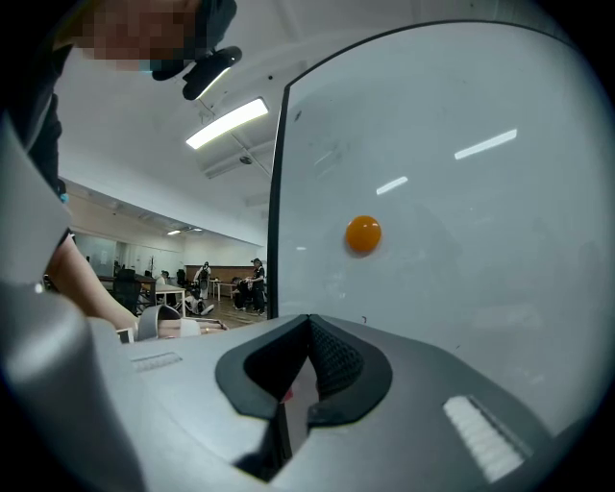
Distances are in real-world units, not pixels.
**Question:** Find the distance between pixel [368, 228] and pixel [203, 260]. Round it.
**Answer:** about 6.2 m

**Question:** Calculate the distance from pixel [273, 248] to pixel [247, 118]. Round it.
**Answer:** about 1.8 m

**Question:** How far off is pixel [368, 228] from whoever took this picture? Round it.
**Answer:** about 0.1 m

